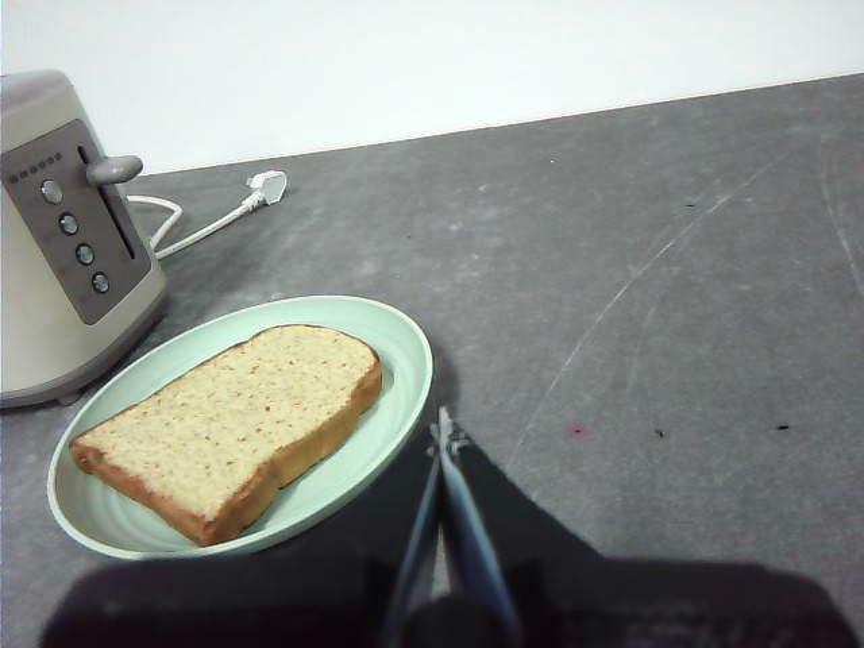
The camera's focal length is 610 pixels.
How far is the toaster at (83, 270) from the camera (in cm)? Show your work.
Physical size ~ 18.3 cm
Endpoints: (83, 108), (83, 386)
Apparent size = 386 - 108 = 278 px
Depth = focal length * physical size / apparent size = 610 * 18.3 / 278 = 40.2 cm
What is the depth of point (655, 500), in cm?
25.8
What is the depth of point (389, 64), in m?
0.720
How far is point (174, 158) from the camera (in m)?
0.831
